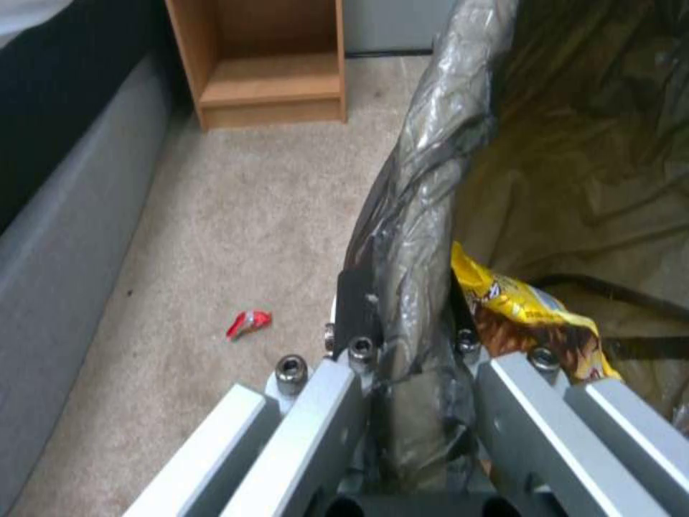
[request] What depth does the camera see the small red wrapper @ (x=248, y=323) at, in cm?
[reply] 60.4 centimetres
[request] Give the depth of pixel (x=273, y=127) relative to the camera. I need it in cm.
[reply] 94.9 centimetres
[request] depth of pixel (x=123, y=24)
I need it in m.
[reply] 0.692 metres
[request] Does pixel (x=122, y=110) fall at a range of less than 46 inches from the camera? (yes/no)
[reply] Yes
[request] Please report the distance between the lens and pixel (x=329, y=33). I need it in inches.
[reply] 43.7 inches
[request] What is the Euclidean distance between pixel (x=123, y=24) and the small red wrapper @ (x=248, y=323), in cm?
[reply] 51.5 centimetres
